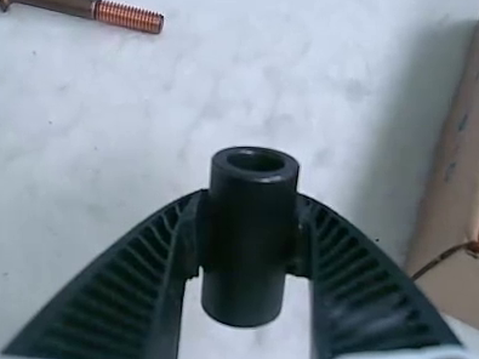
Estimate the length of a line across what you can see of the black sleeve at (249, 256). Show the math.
Actual span ~ 4.3 cm
Opposite edges: (245, 326), (256, 147)
Apparent span = sqrt((256 - 245)**2 + (326 - 147)**2) = 179 px
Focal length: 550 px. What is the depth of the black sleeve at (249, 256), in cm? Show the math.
Distance = focal length * actual span / apparent span = 550 * 4.3 / 179 = 13.2 cm
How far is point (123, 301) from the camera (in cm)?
9.3
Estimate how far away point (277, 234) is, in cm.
12.4
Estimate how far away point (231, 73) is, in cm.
23.4
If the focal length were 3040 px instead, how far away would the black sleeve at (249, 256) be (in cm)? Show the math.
Distance = focal length * actual span / apparent span = 3040 * 4.3 / 179 = 73.0 cm
